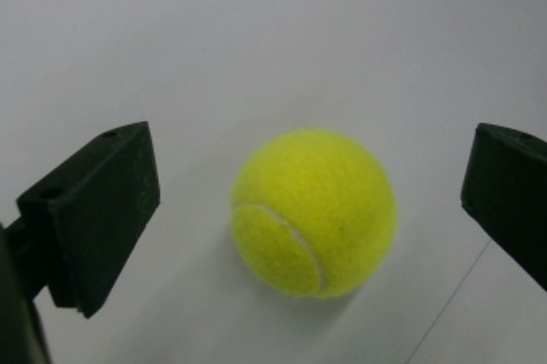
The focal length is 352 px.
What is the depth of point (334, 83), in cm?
20.7
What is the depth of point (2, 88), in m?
0.180
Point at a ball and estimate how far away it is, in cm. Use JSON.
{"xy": [315, 212], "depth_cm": 11.4}
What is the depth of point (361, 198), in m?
0.118
